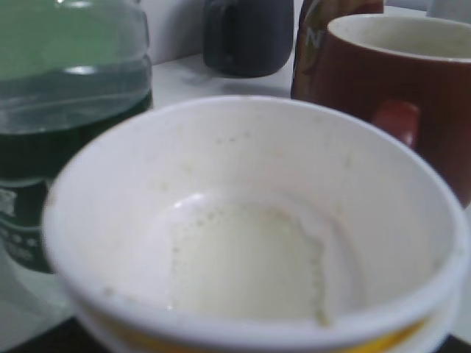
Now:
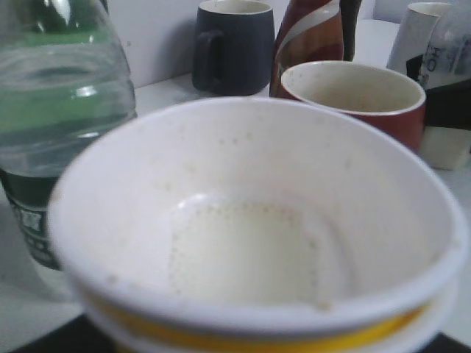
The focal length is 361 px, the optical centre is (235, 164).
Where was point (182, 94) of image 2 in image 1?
[190, 75]
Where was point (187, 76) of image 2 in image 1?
[196, 55]
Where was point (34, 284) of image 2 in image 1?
[15, 291]
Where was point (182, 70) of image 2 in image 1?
[190, 49]
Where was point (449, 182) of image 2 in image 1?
out of view
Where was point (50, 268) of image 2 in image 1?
[32, 270]
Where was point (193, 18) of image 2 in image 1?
out of view
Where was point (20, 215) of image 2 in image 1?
out of view
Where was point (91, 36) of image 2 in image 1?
out of view
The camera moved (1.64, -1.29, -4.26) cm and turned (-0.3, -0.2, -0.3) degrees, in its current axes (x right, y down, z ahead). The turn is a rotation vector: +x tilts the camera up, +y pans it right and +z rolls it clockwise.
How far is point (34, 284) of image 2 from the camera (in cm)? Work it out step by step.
In image 1: (15, 291)
Lens distortion: small
Corrected for the turn = (15, 291) rotated by (0.3, 0.2, 0.3) degrees = (16, 287)
Shift in x = 16 − 34 = -18 px
Pixels from centre = 16 − 235 = -219 px
Depth = (focal length × move right − pixels from centre × move ahead) ÷ shift = (361 × 1.64 − (-219) × (-4.26)) ÷ (-18) = (592.04 − 932.94) ÷ (-18) = -340.9 ÷ (-18) = 18.9 cm
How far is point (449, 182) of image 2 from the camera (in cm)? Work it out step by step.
In image 1: out of view, so can't triangulate
Depth ≈ 26.5 cm
